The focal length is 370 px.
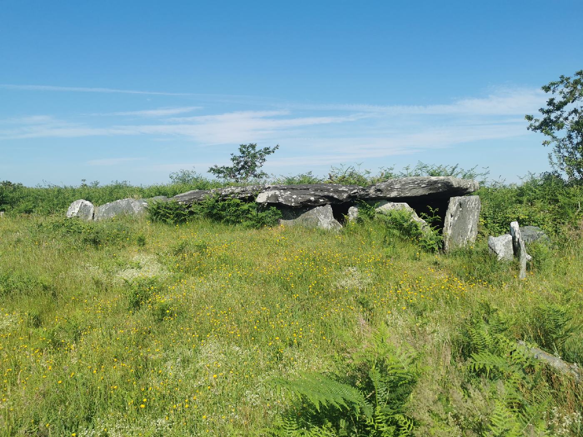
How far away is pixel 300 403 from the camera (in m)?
4.02

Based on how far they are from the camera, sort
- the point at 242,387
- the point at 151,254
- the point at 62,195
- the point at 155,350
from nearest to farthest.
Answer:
1. the point at 242,387
2. the point at 155,350
3. the point at 151,254
4. the point at 62,195

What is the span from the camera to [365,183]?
54.2ft

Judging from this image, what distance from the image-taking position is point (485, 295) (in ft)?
23.8

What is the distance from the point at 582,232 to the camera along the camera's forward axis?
10.8 meters

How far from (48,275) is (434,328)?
8.64m

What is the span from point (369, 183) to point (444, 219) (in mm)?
4833

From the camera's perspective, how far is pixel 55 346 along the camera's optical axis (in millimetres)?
6109

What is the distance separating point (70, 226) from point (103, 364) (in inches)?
333

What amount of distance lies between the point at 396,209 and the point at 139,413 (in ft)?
32.5

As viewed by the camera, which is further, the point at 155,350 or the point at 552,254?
the point at 552,254

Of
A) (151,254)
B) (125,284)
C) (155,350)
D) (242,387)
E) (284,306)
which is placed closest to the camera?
(242,387)

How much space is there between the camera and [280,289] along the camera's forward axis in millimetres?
8164

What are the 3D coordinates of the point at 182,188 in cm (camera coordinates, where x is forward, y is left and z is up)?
(1872, 553, 151)

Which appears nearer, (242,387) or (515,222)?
(242,387)

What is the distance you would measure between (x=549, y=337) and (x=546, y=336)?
0.20ft

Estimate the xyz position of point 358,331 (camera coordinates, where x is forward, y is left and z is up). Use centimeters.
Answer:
(608, -110, -187)

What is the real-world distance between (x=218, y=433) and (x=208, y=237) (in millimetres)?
8425

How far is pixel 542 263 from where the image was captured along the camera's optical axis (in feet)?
29.7

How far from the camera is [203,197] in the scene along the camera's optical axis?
14594mm

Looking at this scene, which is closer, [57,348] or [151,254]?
[57,348]

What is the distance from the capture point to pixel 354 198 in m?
13.9

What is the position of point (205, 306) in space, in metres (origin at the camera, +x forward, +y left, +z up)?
(7.21, 1.68, -1.72)
